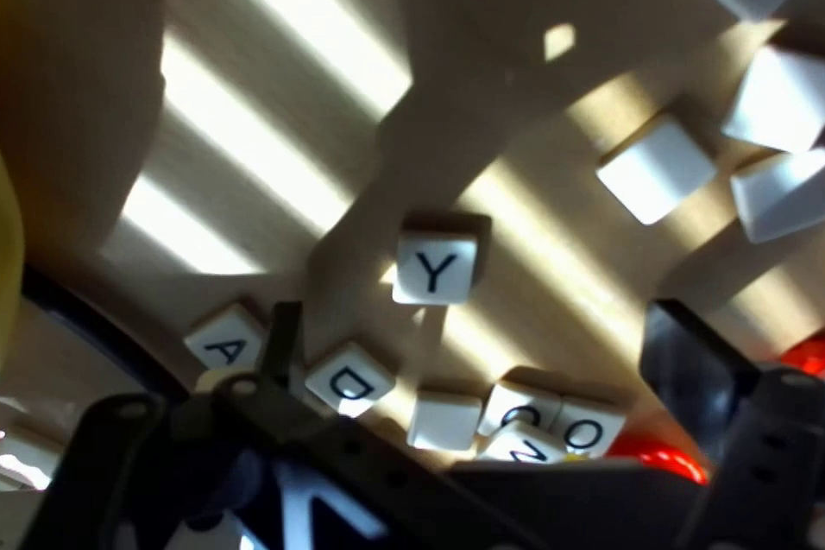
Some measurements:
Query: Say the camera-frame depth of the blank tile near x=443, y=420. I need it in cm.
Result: 17.8 cm.
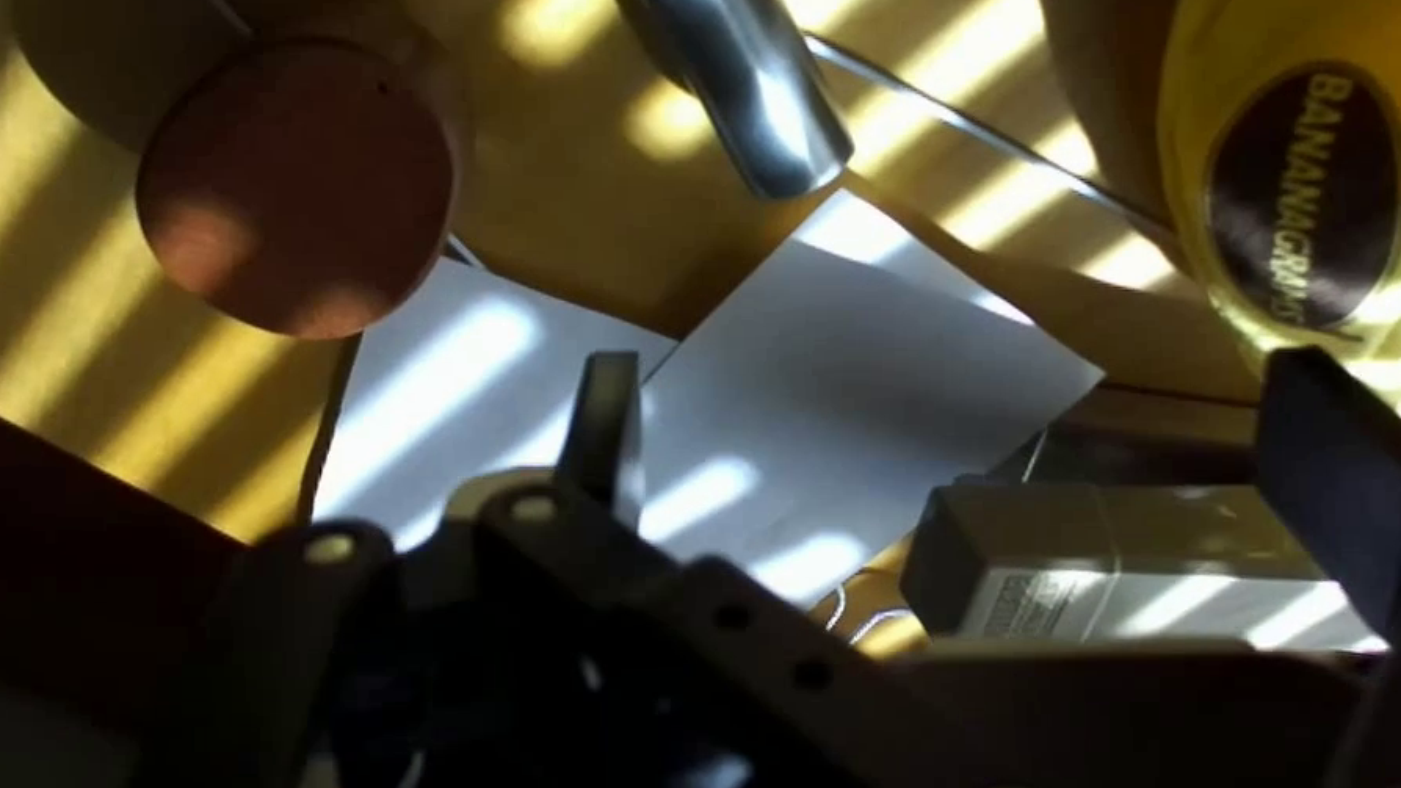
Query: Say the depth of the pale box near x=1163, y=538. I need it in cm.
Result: 23.0 cm.
